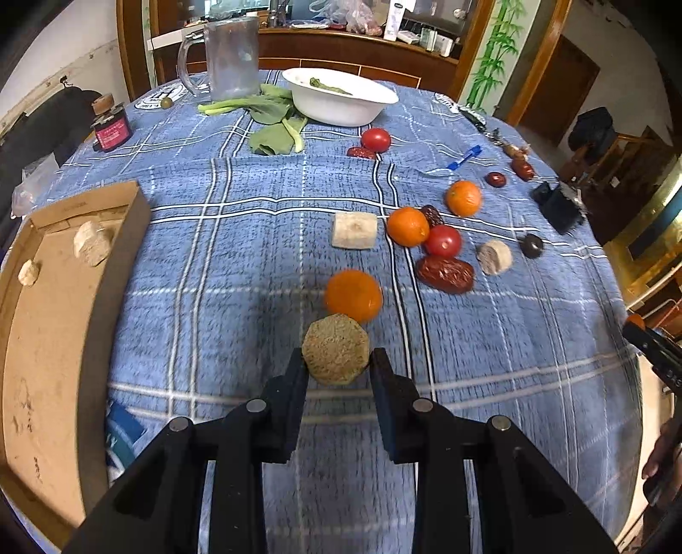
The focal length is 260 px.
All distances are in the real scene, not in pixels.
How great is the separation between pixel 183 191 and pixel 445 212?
25.2 cm

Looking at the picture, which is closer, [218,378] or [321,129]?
[218,378]

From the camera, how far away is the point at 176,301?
152 mm

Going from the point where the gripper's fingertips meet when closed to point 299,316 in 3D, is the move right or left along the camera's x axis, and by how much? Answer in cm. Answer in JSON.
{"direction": "left", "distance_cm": 2.5}

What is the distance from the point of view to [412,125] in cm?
32.4

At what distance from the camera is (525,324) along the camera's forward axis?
0.183 meters

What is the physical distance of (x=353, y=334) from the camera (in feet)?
0.351

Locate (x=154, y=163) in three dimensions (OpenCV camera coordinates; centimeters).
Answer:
(-21.6, -14.3, 22.3)

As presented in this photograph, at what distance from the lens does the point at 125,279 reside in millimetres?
146

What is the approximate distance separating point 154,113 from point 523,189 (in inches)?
24.26

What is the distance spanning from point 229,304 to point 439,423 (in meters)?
0.139

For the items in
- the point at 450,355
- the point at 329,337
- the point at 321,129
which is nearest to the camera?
the point at 329,337

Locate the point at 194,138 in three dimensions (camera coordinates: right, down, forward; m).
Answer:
(-0.180, -0.184, 0.250)

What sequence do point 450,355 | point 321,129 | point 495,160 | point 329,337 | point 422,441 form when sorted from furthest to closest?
point 495,160, point 321,129, point 450,355, point 329,337, point 422,441

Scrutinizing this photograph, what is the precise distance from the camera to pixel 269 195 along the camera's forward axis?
8.19 inches

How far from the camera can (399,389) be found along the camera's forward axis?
0.272 feet

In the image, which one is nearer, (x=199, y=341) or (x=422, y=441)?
(x=422, y=441)

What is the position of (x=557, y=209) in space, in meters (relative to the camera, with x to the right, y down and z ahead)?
(0.291, -0.103, 0.248)

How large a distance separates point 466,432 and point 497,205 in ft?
0.865

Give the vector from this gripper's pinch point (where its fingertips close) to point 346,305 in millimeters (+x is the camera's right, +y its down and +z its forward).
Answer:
(4, -24, 18)

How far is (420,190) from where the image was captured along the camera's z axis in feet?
0.808

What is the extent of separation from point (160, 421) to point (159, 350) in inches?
1.79

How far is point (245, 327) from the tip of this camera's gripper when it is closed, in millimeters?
62

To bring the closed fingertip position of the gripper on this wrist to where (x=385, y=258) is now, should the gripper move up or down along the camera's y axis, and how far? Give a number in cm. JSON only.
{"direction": "up", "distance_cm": 5.5}

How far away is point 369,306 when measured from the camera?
149mm

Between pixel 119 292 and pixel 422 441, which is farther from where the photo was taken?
pixel 119 292

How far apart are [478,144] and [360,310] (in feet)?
1.223
